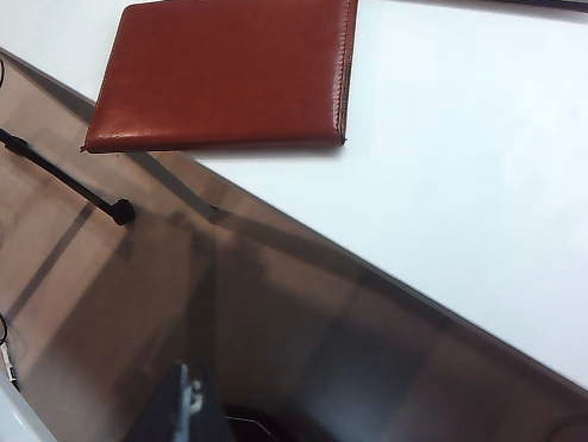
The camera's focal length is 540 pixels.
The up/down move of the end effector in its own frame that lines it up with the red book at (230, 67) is 8 centimetres down.
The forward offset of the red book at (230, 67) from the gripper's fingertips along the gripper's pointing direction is 34 centimetres.
